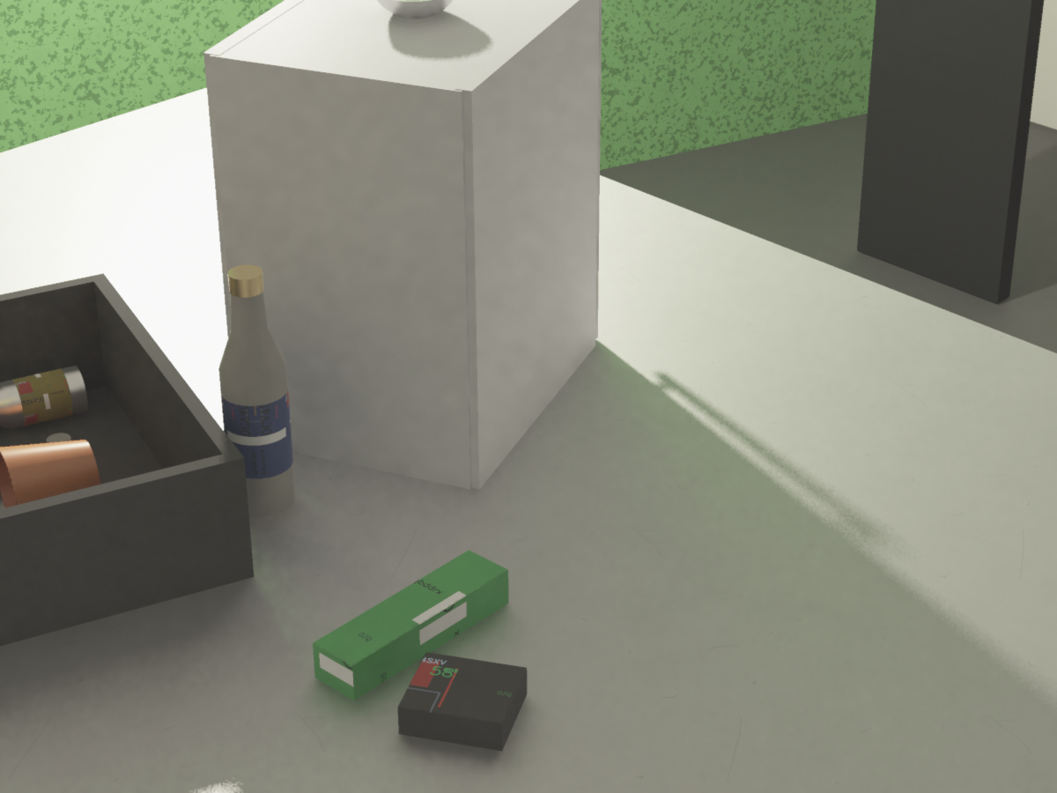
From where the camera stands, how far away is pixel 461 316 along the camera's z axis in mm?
1878

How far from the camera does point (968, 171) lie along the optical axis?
4.066m

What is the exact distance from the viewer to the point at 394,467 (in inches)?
78.19

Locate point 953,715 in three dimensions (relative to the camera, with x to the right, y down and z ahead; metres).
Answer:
(0.333, 0.250, 1.665)

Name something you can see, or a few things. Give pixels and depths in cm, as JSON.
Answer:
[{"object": "box", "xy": [410, 624], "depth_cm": 171.5}, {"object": "cup", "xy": [46, 470], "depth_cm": 187.3}]

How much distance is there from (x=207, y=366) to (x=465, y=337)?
39.8 cm

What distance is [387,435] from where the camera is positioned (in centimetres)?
197.2

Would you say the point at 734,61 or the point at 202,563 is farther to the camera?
the point at 734,61

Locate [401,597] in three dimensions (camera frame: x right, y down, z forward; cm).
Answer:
(-10.5, 16.6, 174.8)

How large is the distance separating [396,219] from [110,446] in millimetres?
389

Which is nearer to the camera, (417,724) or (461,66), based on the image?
(417,724)

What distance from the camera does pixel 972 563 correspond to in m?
1.852

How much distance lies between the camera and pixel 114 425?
6.776 ft

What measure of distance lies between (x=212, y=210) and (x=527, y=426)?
0.643 m

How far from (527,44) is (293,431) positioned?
1.416 feet

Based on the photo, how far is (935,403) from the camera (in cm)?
209.9

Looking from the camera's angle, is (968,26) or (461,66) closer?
(461,66)

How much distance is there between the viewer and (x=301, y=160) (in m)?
1.867
